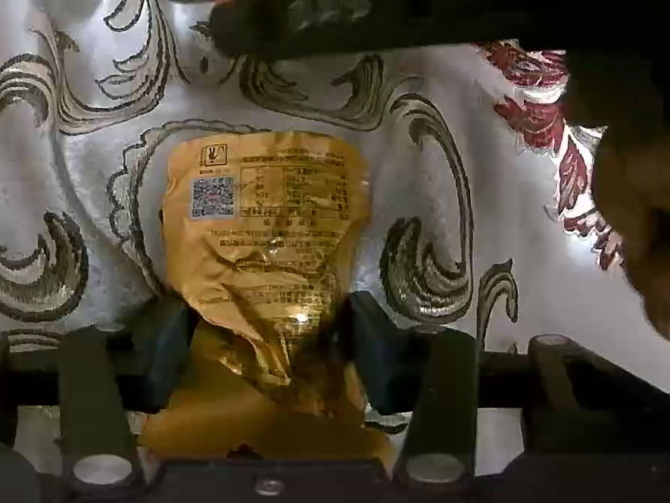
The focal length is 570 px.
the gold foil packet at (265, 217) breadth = 46 millimeters
